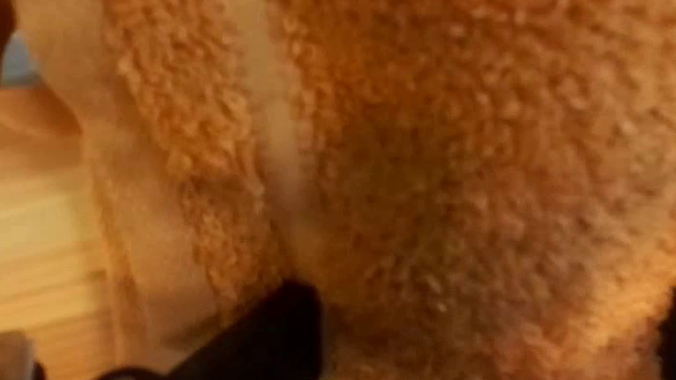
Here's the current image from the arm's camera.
> 5.3 centimetres: is point (586,217) farther than that from the camera?
Yes.
> Which is at a greater distance from the camera, point (317,240) or the orange terry towel at (472,85)? Answer in a sentence.
Point (317,240) is farther.
> Camera distance of point (270,143)? Roughly is fine. Answer in a sentence.
The camera is 12 centimetres from point (270,143).
